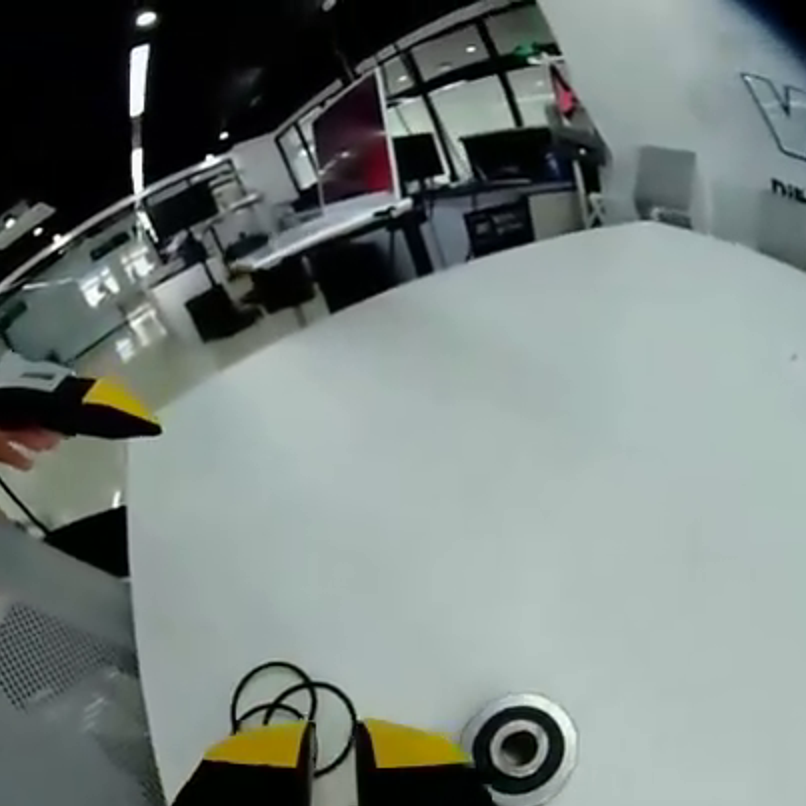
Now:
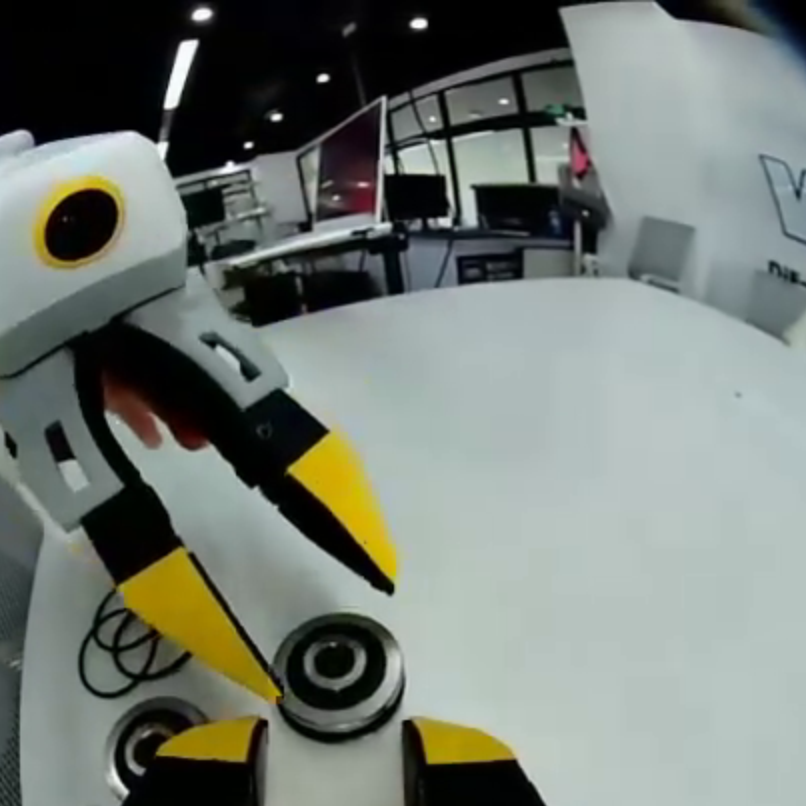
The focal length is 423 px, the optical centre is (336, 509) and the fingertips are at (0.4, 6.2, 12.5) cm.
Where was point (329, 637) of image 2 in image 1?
[510, 723]
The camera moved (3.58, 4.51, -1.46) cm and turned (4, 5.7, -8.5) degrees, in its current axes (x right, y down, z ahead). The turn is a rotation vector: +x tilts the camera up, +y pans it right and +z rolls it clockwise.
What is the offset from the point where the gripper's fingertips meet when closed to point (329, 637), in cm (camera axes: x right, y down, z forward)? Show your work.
In image 1: (510, 723)
Lens distortion: too large to triangulate
Depth ≈ 13.3 cm
Right of the camera = (x - centre x) * depth / focal length = (329 - 336) * 13.3 / 423 = -0.2 cm
Down from the camera = (y - centre y) * depth / focal length = (637 - 509) * 13.3 / 423 = 4.0 cm
Offset = (right, down, depth) - fingertips = (-0.2, 4.0, 13.3) - (0.4, 6.2, 12.5) = (-0.6, -2.2, 0.8) cm
Would the fingertips close on that exact spot? no
